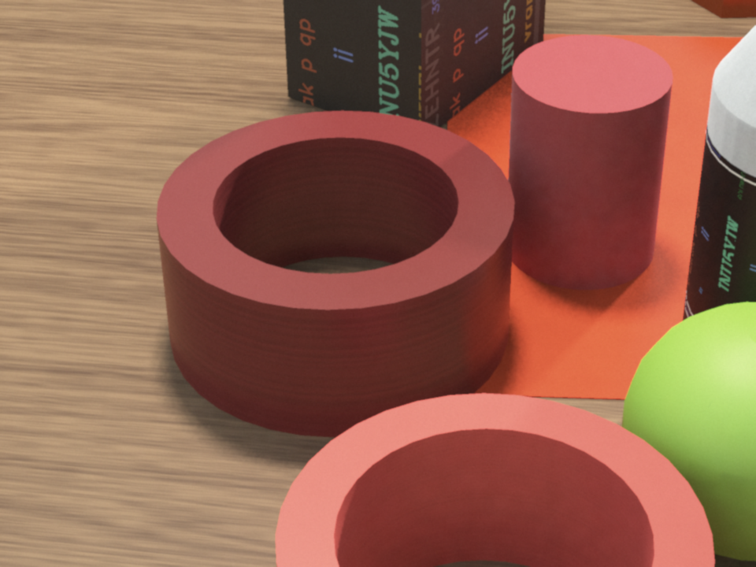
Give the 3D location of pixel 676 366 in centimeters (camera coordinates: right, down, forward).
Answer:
(7.8, 2.2, 42.3)

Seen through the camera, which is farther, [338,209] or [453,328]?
[338,209]

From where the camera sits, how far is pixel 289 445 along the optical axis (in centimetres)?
48.6

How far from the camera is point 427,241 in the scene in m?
0.542

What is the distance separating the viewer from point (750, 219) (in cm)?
44.7

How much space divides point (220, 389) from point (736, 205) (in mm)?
162

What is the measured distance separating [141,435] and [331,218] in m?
0.108

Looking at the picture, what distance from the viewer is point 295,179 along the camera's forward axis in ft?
1.771

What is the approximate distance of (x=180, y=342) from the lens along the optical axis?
502 mm

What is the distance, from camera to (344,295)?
46.4 centimetres

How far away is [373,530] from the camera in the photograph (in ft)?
1.383

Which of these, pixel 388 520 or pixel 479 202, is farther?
pixel 479 202

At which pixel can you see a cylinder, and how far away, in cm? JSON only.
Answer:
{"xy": [587, 159], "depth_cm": 51.5}

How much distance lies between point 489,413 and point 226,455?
9.6cm

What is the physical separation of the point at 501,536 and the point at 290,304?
8.8cm

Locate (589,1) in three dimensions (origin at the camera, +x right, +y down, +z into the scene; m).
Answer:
(0.093, -0.124, 0.717)

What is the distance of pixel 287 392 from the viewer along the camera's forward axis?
479 mm

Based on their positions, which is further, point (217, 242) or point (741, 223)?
point (217, 242)
